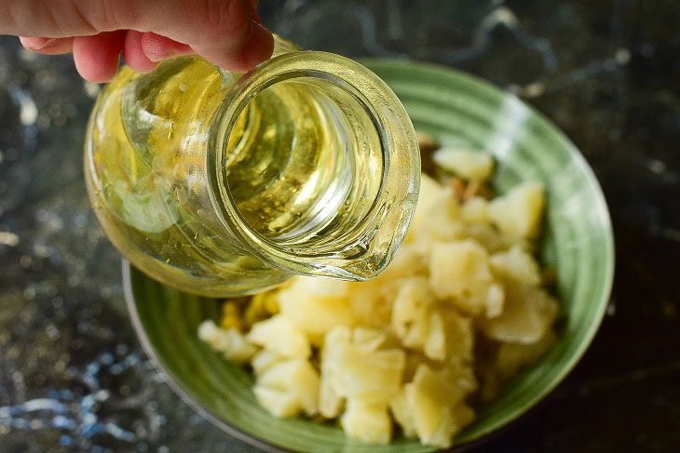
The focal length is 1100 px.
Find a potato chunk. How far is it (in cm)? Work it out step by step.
Location: (519, 211)
Opposite edges: (502, 232), (539, 184)
Span in pixels = √((539 - 502)² + (232 - 184)²) = 61 px
Physical span ≈ 2.4 cm
Depth = focal length · physical span / span in pixels = 1100 · 2.4 / 61 = 43.3 cm
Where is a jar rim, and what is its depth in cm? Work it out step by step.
Location: (390, 183)
Opposite edges: (273, 59), (379, 273)
Span in pixels = √((379 - 273)² + (273 - 59)²) = 239 px
Physical span ≈ 6.8 cm
Depth = focal length · physical span / span in pixels = 1100 · 6.8 / 239 = 31.3 cm
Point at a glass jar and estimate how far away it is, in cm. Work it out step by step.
Location: (252, 171)
Opposite edges: (85, 171), (417, 171)
Span in pixels = 417 - 85 = 332 px
Physical span ≈ 9.9 cm
Depth = focal length · physical span / span in pixels = 1100 · 9.9 / 332 = 32.8 cm
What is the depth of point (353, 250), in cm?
32.2
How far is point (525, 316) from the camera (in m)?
0.41
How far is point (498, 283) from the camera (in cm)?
40.4
